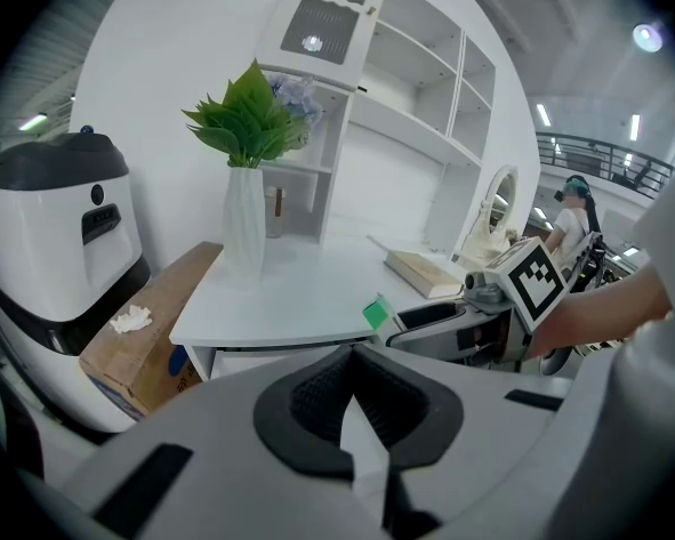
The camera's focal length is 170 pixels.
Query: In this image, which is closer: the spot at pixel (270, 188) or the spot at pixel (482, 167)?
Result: spot at pixel (270, 188)
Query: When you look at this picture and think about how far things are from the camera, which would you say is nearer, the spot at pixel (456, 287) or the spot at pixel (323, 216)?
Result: spot at pixel (456, 287)
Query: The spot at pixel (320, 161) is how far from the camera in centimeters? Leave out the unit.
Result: 61.1
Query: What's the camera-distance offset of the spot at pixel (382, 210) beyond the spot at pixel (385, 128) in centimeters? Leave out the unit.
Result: 25.6
